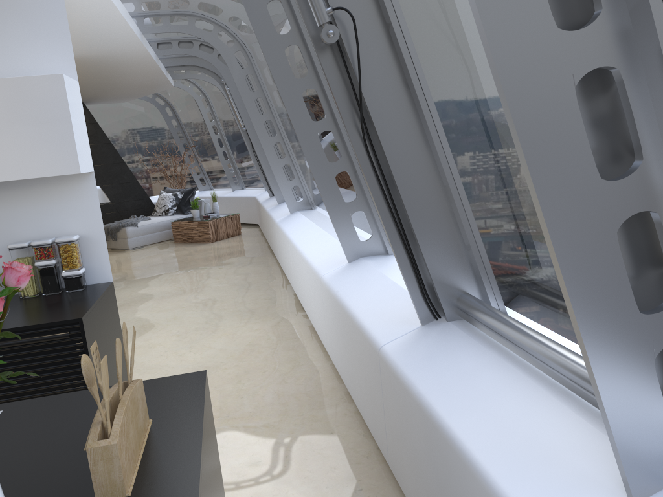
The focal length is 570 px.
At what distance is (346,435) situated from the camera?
3075 mm

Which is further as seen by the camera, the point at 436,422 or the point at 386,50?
the point at 386,50

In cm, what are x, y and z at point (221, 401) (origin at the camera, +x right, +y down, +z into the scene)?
(-70, 98, 366)

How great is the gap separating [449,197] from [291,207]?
16.8 feet

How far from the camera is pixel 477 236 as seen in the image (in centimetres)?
235

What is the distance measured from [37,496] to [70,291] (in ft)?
7.38

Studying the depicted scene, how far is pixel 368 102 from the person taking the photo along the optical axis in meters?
2.28

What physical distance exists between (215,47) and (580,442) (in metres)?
6.52

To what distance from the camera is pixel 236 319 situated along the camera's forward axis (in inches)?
214

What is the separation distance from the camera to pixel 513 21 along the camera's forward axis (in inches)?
40.5

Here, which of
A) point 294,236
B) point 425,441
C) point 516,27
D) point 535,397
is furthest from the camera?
point 294,236

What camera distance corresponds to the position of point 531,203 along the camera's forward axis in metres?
1.79

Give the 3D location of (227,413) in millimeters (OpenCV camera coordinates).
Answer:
(-630, 1003, 3482)

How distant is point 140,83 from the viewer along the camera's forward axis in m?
9.92

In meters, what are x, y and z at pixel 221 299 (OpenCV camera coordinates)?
(-1.19, 0.56, 6.24)

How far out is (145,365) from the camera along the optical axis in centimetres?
445

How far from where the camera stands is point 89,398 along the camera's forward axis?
1.74 metres

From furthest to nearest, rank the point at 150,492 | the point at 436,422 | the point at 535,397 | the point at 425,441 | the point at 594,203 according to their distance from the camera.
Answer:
the point at 425,441
the point at 436,422
the point at 535,397
the point at 150,492
the point at 594,203

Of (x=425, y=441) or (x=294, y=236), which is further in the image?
(x=294, y=236)

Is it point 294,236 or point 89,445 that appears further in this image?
point 294,236

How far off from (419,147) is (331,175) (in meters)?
1.62

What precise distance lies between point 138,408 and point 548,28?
1.25 m

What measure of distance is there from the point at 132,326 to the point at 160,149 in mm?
8783
